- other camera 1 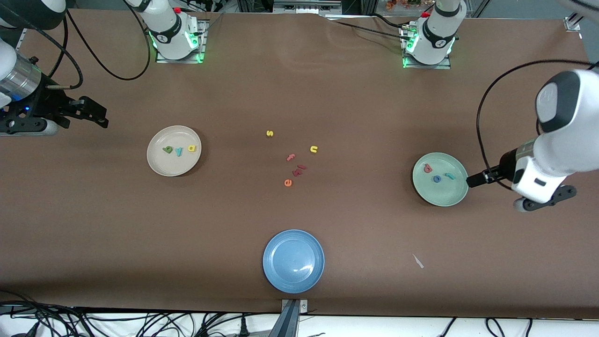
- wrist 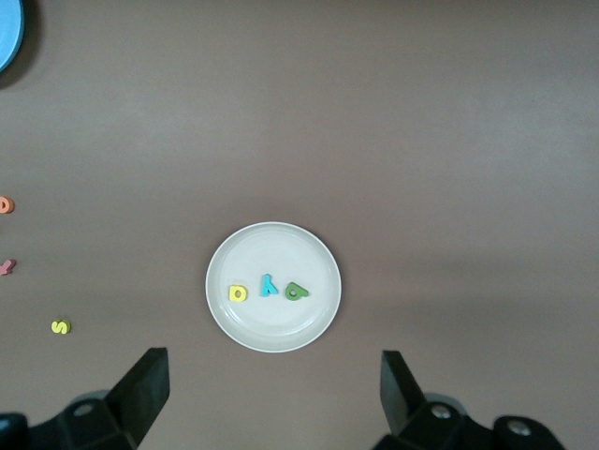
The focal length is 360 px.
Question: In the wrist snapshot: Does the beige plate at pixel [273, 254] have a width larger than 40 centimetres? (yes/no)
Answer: No.

